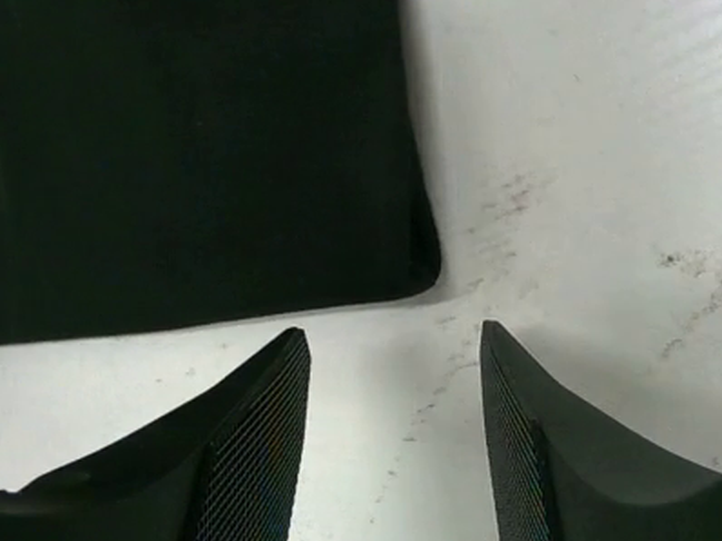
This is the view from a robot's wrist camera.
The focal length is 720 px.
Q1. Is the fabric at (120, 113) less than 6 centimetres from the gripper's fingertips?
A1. No

